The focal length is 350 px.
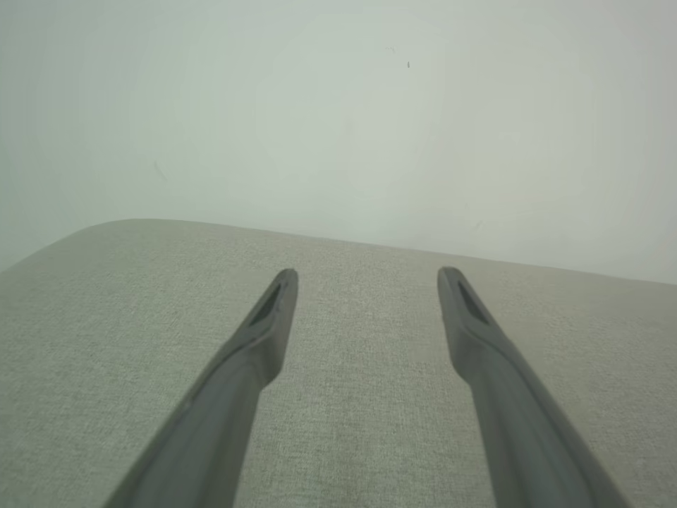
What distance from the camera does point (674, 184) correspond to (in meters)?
0.59

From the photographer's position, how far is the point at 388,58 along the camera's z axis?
1.791 ft

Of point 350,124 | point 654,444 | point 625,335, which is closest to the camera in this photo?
point 654,444

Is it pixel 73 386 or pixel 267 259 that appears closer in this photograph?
pixel 73 386

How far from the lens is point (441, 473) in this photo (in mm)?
199

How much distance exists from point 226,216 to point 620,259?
80.6 cm

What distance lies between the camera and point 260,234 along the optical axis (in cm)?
48.0

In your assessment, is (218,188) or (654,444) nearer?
(654,444)

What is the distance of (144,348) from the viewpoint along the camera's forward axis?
26.7cm

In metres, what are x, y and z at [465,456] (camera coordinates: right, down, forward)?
(0.082, 0.132, 0.209)

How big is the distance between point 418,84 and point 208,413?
1.973 ft

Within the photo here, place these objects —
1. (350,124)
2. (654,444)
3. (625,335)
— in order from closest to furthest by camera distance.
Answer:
(654,444), (625,335), (350,124)

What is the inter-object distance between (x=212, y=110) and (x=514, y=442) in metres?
0.65

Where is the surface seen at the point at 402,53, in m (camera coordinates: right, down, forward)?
(0.102, -0.316, 0.542)

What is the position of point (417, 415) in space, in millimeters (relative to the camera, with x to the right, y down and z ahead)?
(56, 114, 232)

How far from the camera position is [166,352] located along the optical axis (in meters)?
0.27

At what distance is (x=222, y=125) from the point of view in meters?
0.61

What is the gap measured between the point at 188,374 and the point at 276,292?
19.0 cm

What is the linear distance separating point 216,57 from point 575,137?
62.0 cm

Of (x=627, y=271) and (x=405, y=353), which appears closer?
(x=405, y=353)

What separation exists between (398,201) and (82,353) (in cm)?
51.9

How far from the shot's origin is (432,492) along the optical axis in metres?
0.19

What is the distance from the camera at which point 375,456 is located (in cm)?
20.6
